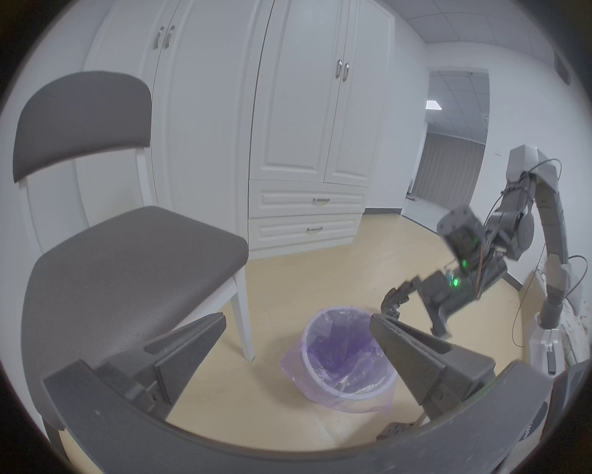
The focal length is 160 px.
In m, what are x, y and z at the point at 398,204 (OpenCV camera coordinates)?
(1.585, -0.512, 2.175)

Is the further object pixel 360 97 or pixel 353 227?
pixel 353 227

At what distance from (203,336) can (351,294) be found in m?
0.786

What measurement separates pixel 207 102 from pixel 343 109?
633 mm

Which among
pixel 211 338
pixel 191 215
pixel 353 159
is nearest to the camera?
pixel 211 338

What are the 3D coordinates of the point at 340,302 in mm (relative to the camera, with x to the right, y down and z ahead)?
(210, 300, 696)

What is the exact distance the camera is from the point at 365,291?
30.32 inches

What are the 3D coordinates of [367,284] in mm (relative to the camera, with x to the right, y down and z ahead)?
(400, 259, 817)

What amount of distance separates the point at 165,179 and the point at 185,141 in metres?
0.170

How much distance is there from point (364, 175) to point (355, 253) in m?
0.534

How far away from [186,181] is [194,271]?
1.852ft

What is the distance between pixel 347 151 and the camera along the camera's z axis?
2.607 ft

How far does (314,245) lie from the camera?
3.439 ft

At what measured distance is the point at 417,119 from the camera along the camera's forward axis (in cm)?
148.1

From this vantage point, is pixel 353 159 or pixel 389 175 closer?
pixel 353 159

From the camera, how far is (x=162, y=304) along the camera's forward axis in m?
0.122

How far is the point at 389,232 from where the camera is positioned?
5.101 feet

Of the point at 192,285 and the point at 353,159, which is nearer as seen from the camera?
the point at 192,285

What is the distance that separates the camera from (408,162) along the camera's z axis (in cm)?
181.6

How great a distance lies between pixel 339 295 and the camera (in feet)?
2.406

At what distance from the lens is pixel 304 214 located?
0.872 metres

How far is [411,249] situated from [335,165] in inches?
42.43

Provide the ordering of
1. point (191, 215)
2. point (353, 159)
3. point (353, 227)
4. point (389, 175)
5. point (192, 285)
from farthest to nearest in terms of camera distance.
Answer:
point (389, 175), point (353, 227), point (353, 159), point (191, 215), point (192, 285)
